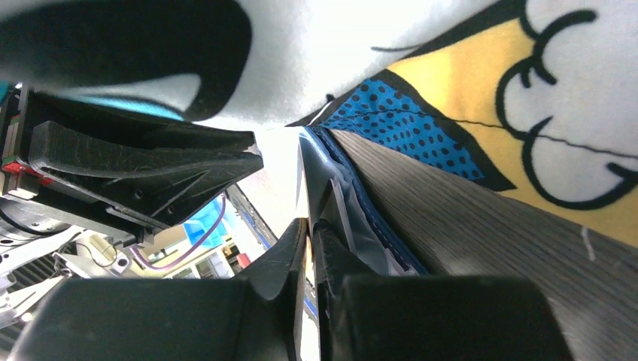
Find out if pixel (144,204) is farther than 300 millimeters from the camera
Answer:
Nope.
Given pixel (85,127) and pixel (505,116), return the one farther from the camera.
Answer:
pixel (85,127)
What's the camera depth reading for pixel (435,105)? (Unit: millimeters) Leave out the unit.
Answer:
75
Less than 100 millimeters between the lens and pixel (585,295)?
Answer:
Yep.
